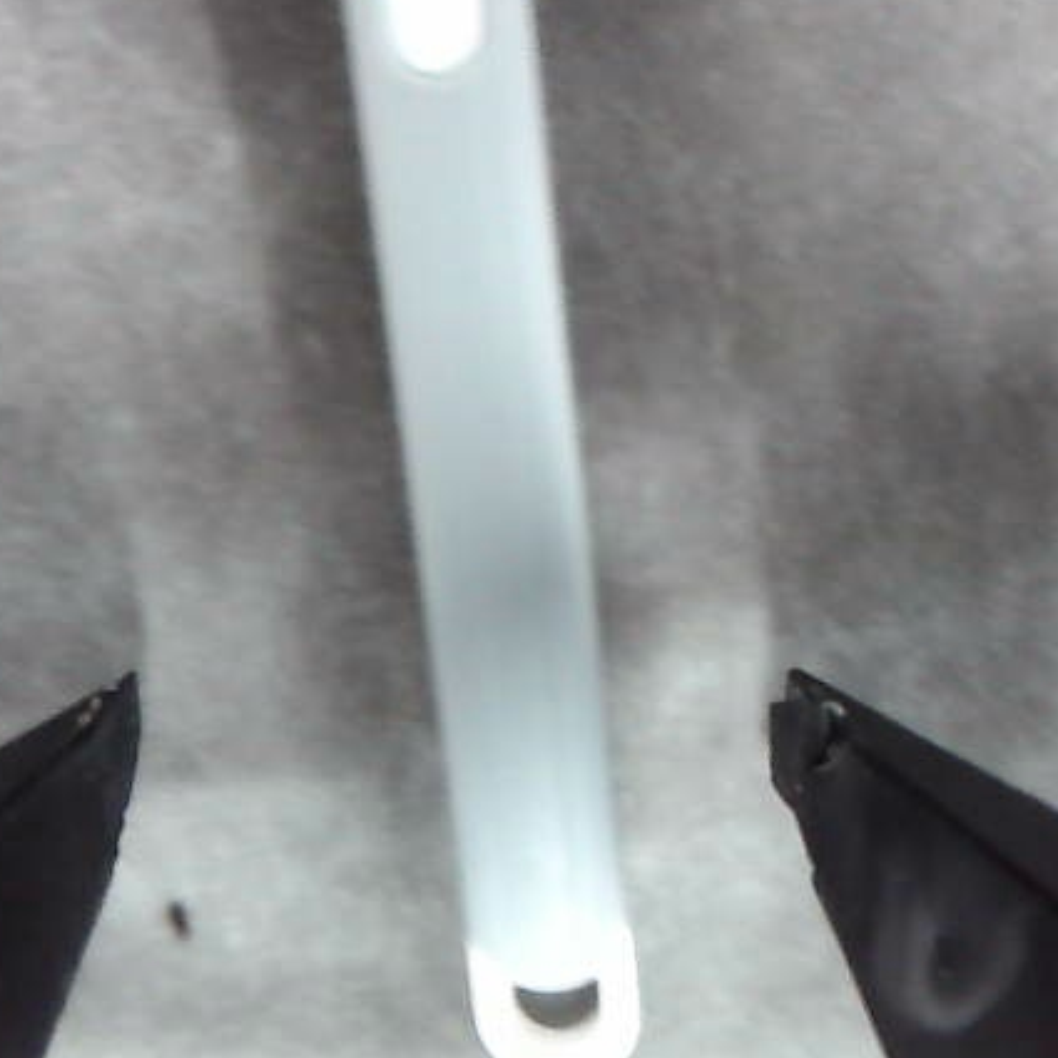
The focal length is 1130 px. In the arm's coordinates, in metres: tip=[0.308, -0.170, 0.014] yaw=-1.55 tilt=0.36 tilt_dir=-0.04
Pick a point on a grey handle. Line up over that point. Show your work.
Grey handle: pixel (491, 509)
Spot straight below the gripper: (458, 713)
Error right in the image ≈ 0.004 m
Error up in the image ≈ 0.024 m
Image right, in the arm's axes = (cos(yaw), sin(yaw)) = (cos(-1.55), sin(-1.55)) = (0.021, -1.000)
Image up, in the arm's axes = (-sin(yaw), cos(yaw)) = (1.000, 0.021)
Move = error right * image right + error up * image up = 0.004 * (0.021, -1.000) + 0.024 * (1.000, 0.021) = (0.024, -0.003) m
Target = tip + move = (0.308, -0.170) + (0.024, -0.003) = (0.332, -0.173) m
Distance to move = sqrt(0.024^2 + (-0.003)^2) = 0.024 m
Lined up to begin with (within 0.02 m)? 0.024 >= 0.02, so no
